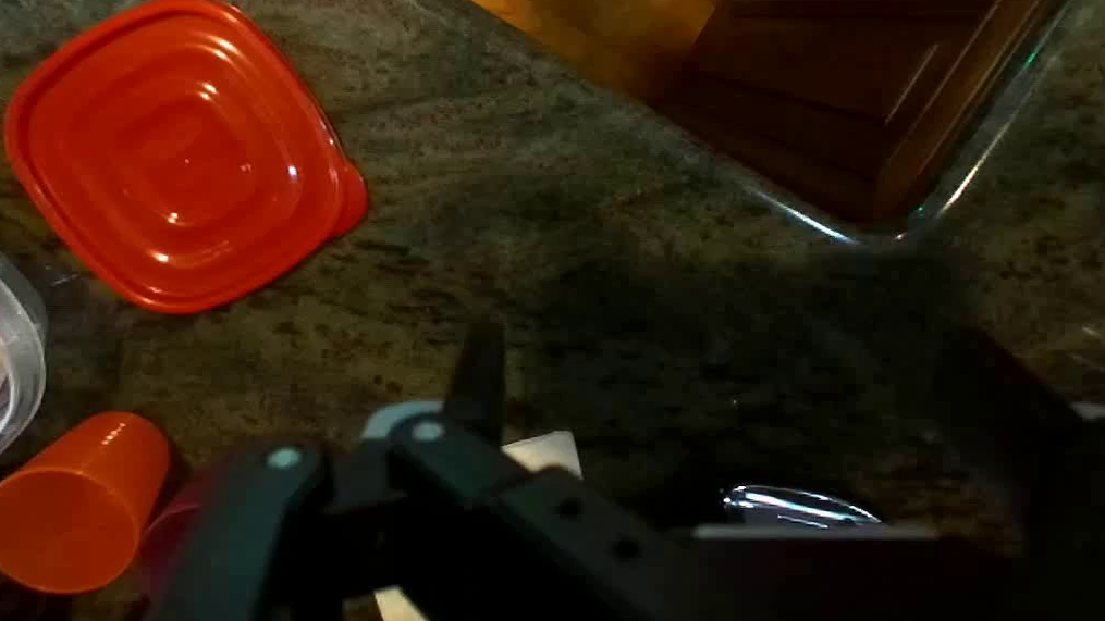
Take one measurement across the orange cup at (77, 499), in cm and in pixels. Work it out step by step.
Actual size: about 7.7 cm
Edges: (41, 451), (128, 566)
Size in pixels = sqrt((128 - 41)^2 + (566 - 451)^2) = 144 px
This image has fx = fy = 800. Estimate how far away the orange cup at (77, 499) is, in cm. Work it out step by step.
Distance = focal length * actual size / size in pixels = 800 * 7.7 / 144 = 42.8 cm
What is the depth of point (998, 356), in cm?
14.2
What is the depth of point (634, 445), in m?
0.542
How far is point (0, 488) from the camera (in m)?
0.405
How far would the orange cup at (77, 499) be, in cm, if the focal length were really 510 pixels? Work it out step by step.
Distance = focal length * actual size / size in pixels = 510 * 7.7 / 144 = 27.3 cm
